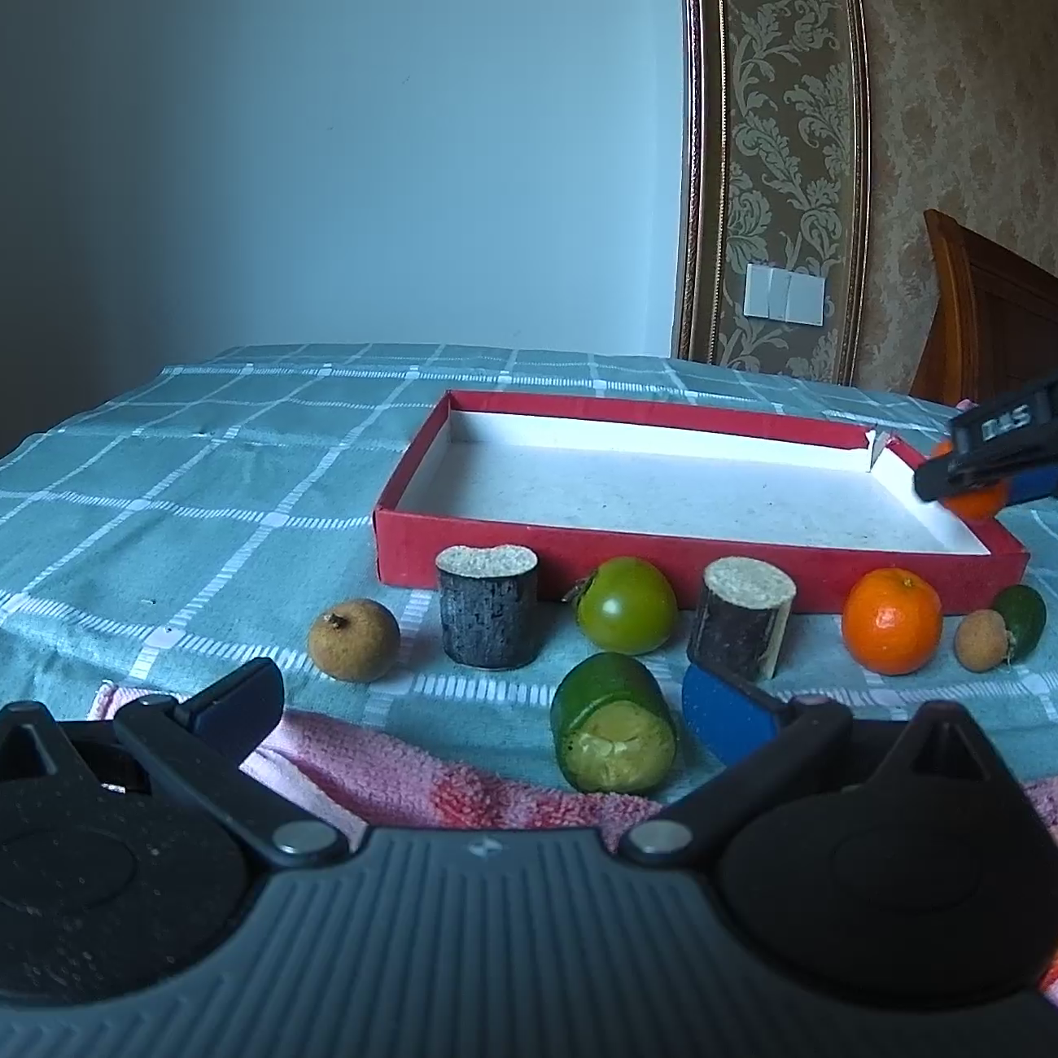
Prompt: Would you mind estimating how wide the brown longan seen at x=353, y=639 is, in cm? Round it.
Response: Roughly 3 centimetres

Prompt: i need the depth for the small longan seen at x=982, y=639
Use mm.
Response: Roughly 180 millimetres

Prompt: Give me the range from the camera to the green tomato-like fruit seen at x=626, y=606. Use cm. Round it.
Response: Roughly 20 centimetres

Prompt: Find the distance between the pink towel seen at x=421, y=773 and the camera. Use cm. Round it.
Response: Roughly 13 centimetres

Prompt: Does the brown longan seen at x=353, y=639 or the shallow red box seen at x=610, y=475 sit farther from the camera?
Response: The shallow red box

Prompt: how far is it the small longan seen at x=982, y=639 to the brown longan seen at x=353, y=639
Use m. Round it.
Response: Roughly 0.24 metres

